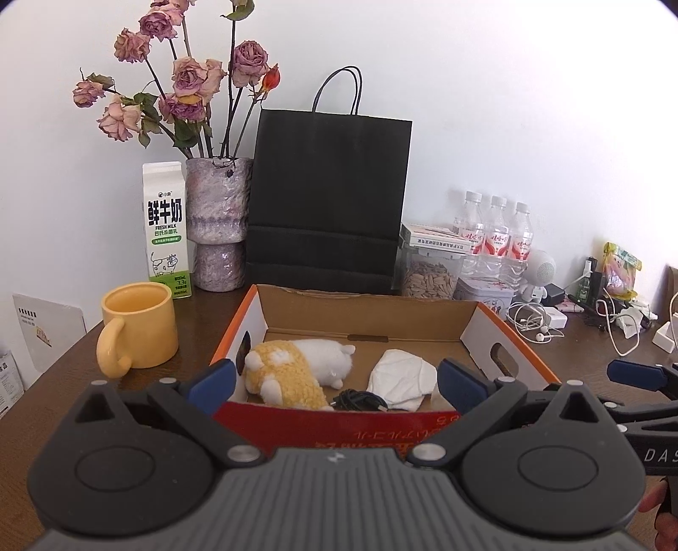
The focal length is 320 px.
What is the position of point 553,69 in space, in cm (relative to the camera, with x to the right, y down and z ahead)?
(51.1, -50.4, 48.5)

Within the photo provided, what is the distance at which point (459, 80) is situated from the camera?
20.28 inches

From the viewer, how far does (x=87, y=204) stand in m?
0.586

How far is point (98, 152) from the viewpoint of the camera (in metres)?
0.544

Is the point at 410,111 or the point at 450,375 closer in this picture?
the point at 450,375

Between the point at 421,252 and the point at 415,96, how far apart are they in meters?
0.317

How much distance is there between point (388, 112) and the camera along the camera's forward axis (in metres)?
0.544

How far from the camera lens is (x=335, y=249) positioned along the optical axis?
1.712 feet

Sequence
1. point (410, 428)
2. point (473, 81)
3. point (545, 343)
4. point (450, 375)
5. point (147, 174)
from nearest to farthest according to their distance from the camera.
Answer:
1. point (450, 375)
2. point (410, 428)
3. point (147, 174)
4. point (545, 343)
5. point (473, 81)

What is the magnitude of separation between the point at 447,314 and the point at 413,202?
265 mm

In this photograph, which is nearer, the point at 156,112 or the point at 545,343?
the point at 156,112

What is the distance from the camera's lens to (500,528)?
3.5cm

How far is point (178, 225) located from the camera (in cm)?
46.4

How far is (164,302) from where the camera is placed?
323mm

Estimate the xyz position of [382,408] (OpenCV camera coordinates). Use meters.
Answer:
(0.045, 0.124, 0.294)

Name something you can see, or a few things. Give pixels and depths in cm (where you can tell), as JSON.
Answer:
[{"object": "black cable", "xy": [358, 400]}, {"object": "cardboard box", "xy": [483, 335], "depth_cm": 40.2}, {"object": "plush toy", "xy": [296, 371], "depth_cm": 27.5}]

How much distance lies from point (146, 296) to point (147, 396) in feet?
1.126

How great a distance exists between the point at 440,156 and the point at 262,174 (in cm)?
34.8
